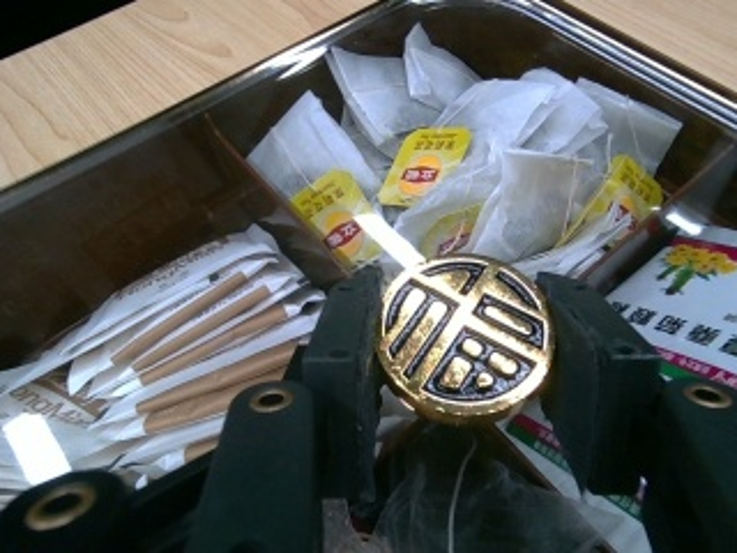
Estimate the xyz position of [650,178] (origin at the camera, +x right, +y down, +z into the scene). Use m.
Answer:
(0.102, -0.035, 0.172)

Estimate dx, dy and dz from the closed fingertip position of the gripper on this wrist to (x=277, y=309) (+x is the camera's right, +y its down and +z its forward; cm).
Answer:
(-4.5, 0.3, 3.9)

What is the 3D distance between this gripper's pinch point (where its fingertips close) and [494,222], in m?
0.048

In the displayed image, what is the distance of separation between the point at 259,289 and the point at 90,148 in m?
0.068

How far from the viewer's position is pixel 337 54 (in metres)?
0.185

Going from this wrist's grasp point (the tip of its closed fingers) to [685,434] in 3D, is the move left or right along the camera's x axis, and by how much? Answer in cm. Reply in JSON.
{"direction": "right", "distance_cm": 1.9}

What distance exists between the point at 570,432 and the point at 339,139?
0.129m

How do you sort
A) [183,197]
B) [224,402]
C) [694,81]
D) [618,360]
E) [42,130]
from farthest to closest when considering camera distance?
[42,130], [183,197], [694,81], [224,402], [618,360]

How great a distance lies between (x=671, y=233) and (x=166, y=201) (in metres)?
0.176

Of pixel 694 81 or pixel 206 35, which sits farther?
pixel 206 35

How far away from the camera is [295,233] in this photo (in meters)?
0.156

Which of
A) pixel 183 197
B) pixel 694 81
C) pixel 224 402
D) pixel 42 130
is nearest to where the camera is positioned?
pixel 224 402

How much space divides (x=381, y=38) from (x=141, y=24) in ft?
0.621

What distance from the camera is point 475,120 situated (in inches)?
6.54

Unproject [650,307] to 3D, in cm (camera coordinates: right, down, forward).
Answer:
(8.3, 0.9, 14.1)

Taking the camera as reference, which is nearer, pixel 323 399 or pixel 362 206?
pixel 323 399

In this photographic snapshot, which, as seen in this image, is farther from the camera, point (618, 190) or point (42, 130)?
point (42, 130)

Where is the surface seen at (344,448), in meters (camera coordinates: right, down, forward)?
(-0.003, 0.025, 0.073)

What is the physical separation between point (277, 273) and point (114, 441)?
0.204 feet

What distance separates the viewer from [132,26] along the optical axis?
1.015 feet

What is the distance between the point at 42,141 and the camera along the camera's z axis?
0.262 m

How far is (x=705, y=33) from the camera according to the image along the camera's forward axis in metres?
0.257

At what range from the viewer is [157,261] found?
0.201 meters

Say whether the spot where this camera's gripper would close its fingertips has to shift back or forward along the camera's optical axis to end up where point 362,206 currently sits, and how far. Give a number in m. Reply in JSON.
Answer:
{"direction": "forward", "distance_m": 0.057}

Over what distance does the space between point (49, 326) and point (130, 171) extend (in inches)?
2.57

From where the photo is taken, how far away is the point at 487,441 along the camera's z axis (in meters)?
0.112

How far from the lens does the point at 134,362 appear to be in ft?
0.481
